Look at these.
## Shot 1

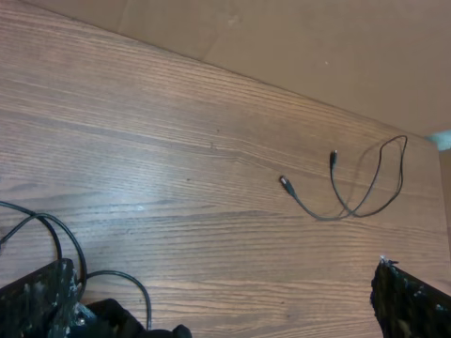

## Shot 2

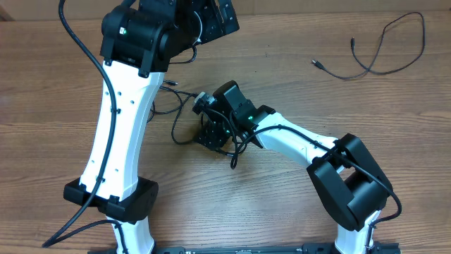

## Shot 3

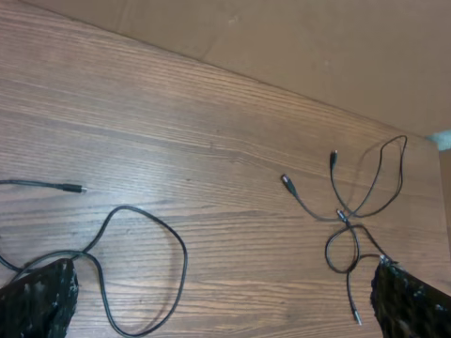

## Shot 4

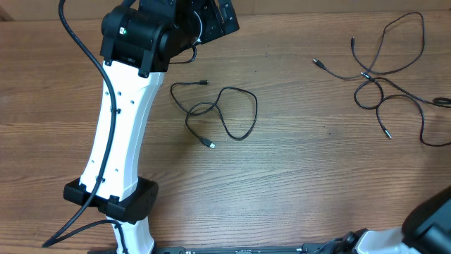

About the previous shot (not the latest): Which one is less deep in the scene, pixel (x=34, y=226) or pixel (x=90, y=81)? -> Pixel (x=34, y=226)
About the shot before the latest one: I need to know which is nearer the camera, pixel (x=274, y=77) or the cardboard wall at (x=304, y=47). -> The cardboard wall at (x=304, y=47)
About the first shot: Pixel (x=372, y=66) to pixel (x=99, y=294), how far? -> Around 57.6 cm
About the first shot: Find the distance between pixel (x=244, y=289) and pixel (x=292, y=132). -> Around 31.6 cm
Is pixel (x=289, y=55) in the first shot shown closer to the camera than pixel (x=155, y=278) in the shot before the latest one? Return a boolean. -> False
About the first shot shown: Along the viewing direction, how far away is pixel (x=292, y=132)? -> Around 62.3 cm
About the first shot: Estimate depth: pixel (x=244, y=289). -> Around 50.9 cm
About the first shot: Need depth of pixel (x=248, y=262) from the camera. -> Around 52.2 cm
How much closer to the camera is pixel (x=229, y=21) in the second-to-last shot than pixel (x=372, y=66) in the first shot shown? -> 8.5 cm
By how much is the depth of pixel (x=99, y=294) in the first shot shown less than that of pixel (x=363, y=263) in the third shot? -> 23.4 cm
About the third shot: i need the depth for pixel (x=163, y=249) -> Around 46.1 cm
